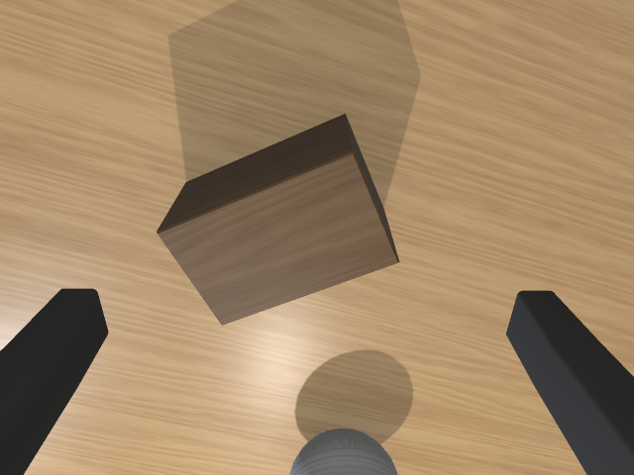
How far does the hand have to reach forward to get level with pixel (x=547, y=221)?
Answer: 110 mm
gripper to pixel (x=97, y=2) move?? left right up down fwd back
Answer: left by 80 mm, up by 61 mm, forward by 110 mm
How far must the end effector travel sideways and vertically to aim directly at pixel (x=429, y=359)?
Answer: right by 68 mm, down by 125 mm
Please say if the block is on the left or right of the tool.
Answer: left
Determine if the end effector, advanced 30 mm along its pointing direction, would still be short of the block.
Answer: yes
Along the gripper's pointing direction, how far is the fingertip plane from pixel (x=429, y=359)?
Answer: 110 mm
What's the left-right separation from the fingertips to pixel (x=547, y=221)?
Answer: right by 114 mm
